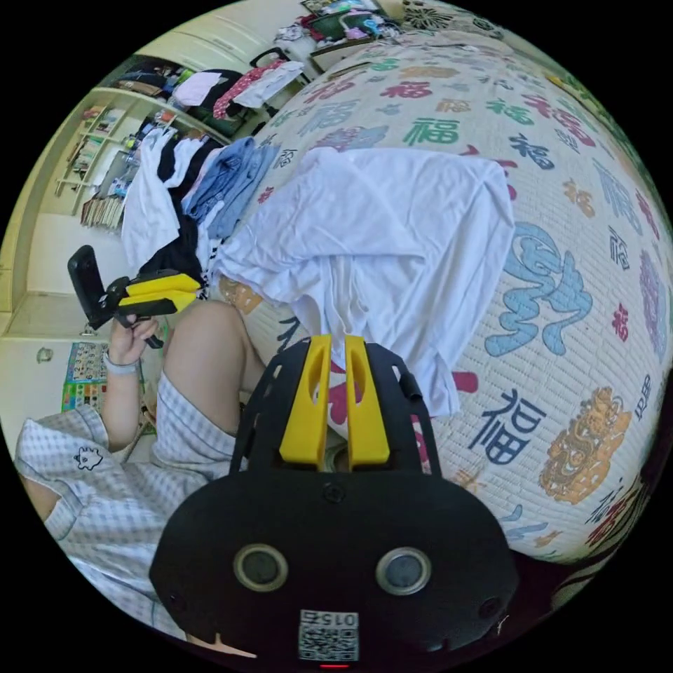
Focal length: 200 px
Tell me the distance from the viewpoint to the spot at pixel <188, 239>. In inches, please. About 13.1 inches
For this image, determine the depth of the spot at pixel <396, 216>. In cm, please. About 21.7 centimetres
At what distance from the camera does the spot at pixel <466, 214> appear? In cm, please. About 17.5 centimetres
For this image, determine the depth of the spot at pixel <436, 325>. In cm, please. About 19.8 centimetres
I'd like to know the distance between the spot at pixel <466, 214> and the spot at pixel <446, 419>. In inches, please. About 9.6 inches
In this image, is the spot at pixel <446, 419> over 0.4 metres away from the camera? No
